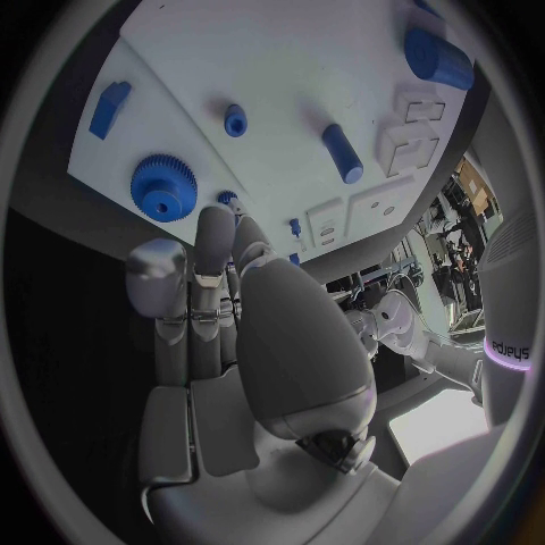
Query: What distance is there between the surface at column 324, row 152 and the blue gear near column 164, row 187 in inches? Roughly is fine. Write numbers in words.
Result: five inches
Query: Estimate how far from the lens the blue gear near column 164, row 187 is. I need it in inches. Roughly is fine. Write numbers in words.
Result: four inches
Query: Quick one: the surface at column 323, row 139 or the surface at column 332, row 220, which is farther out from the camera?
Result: the surface at column 332, row 220
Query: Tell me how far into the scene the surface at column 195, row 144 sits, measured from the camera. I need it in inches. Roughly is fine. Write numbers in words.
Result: four inches
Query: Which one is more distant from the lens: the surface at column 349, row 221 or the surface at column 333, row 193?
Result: the surface at column 349, row 221
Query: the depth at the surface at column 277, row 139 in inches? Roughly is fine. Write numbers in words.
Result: four inches
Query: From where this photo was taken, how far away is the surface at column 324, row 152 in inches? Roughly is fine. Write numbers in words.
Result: four inches
